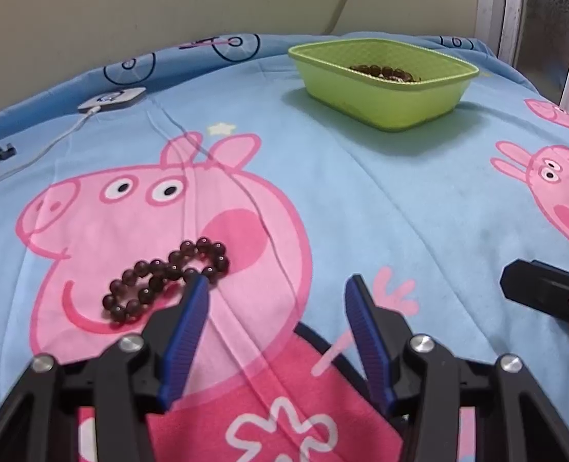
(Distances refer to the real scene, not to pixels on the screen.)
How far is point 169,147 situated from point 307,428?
24.1 centimetres

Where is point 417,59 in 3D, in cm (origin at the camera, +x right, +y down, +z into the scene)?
(17.1, -21.3, 33.4)

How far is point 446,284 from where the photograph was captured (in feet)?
0.501

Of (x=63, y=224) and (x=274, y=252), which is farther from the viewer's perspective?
(x=63, y=224)

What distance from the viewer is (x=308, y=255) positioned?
0.172 metres

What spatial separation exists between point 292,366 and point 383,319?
0.187 ft

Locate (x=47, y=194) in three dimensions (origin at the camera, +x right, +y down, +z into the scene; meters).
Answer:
(-0.209, -0.029, 0.221)

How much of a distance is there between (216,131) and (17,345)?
0.236m

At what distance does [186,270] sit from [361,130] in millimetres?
196

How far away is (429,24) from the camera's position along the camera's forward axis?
18.59 inches

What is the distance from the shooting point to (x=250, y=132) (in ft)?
0.882

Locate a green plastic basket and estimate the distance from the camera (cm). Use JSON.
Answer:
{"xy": [384, 84], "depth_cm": 22.1}

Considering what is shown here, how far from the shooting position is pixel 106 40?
1.098 ft

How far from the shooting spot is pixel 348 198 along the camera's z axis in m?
0.203

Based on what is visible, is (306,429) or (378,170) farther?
(378,170)

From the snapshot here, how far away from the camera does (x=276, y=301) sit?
0.153 metres

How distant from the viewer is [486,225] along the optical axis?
0.180 metres

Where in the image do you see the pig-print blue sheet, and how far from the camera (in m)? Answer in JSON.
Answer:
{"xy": [400, 213], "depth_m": 0.191}

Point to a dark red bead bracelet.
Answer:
(164,280)

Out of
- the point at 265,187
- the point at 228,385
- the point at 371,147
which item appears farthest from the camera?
the point at 371,147
